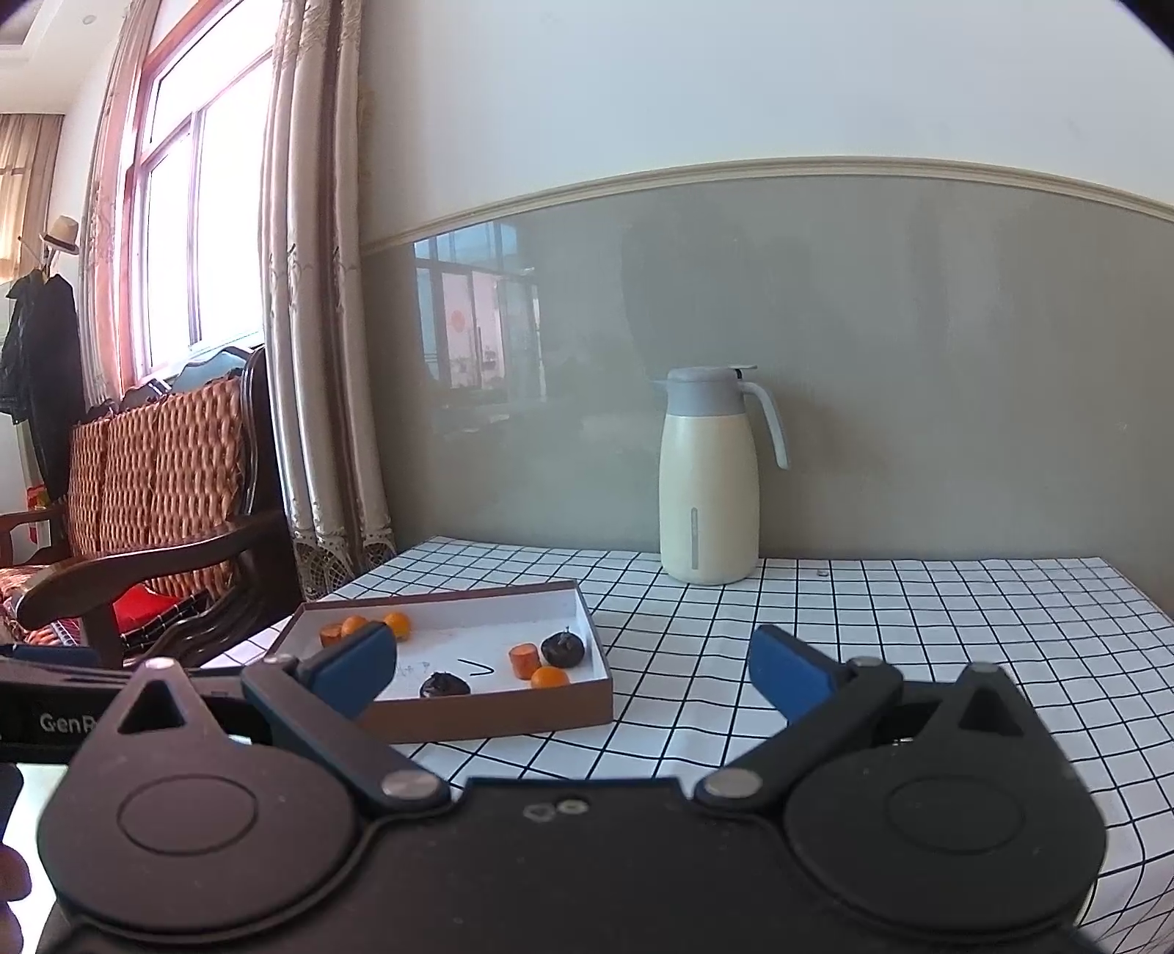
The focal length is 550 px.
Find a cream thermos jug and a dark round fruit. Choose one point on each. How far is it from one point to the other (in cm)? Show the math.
Cream thermos jug: pixel (706, 445), depth ≈ 63.3 cm
Dark round fruit: pixel (442, 684), depth ≈ 44.5 cm
Difference in the image plane ≈ 35.0 cm
Depth difference = 63.3 − 44.5 = 18.8 cm
Distance = √(difference in the image plane² + depth difference²) = √(35.0² + 18.8²) = 39.7 cm
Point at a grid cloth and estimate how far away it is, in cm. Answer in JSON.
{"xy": [666, 726], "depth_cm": 41.5}
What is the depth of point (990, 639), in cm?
43.8
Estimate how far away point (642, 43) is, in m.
0.633
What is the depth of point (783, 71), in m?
0.571
